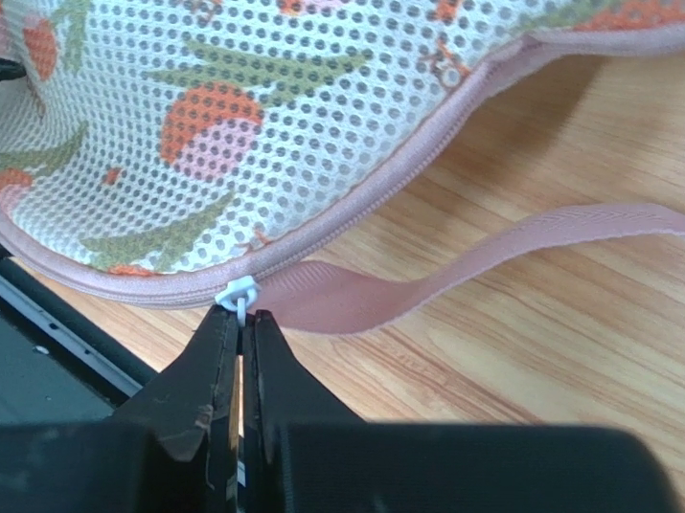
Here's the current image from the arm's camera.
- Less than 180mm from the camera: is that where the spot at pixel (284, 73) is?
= yes
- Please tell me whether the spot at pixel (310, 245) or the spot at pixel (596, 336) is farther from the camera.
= spot at pixel (596, 336)
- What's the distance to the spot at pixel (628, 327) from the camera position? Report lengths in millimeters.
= 171
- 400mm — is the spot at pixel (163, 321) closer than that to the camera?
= yes
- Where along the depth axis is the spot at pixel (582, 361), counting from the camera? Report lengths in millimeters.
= 177
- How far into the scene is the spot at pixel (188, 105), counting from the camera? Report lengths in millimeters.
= 138
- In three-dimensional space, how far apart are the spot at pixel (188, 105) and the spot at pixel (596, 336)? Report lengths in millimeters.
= 121
